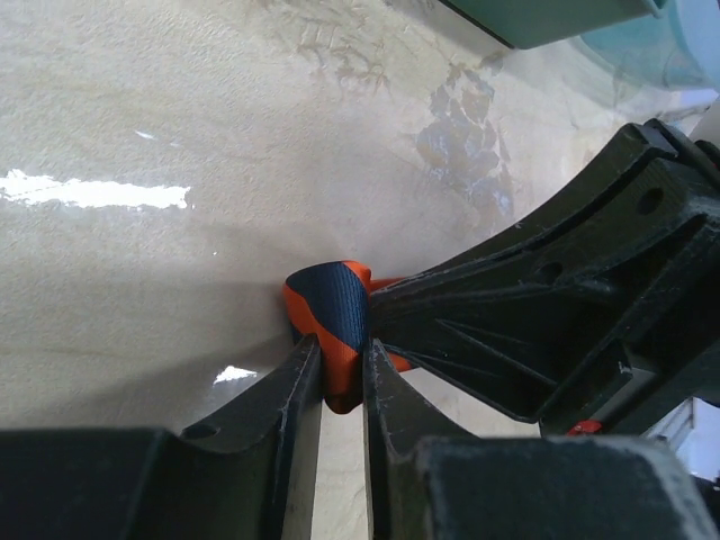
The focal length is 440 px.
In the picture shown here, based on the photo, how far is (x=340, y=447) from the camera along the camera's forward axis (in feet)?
0.640

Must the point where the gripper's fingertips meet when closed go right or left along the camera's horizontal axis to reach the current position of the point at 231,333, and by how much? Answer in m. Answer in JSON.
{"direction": "left", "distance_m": 0.041}

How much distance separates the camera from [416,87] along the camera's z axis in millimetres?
227

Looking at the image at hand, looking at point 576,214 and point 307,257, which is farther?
point 307,257

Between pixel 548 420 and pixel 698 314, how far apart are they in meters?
0.063

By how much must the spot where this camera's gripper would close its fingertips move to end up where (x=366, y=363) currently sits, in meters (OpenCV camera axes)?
(0.008, -0.001, -0.033)

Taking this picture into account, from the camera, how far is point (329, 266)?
0.427 feet

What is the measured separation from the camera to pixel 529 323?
0.151 meters

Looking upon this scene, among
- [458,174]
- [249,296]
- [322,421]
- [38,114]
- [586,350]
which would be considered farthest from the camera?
[458,174]

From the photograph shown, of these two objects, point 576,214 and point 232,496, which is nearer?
point 232,496

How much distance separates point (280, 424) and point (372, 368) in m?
0.037

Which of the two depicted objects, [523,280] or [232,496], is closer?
[232,496]

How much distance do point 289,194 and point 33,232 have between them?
0.085 metres

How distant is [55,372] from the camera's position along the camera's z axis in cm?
12.2

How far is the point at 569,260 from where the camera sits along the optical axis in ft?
0.426

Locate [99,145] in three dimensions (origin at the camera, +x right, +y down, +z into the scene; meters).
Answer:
(-0.079, -0.038, 0.128)

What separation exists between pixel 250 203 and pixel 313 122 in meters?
0.047

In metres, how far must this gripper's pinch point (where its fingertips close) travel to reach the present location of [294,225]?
0.056

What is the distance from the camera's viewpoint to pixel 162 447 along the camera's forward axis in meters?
0.036

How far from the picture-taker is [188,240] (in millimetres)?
147

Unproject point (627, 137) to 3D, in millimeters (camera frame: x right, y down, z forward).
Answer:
(81, -42, 136)

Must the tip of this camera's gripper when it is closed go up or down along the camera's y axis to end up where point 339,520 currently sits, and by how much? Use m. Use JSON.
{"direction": "down", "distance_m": 0.086}

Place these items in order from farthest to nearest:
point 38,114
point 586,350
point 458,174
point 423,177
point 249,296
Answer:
point 458,174, point 423,177, point 249,296, point 586,350, point 38,114

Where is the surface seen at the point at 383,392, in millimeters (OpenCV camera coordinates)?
(3, 25, 94)

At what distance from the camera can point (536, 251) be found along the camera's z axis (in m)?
0.141

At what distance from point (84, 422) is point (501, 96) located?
0.283 meters
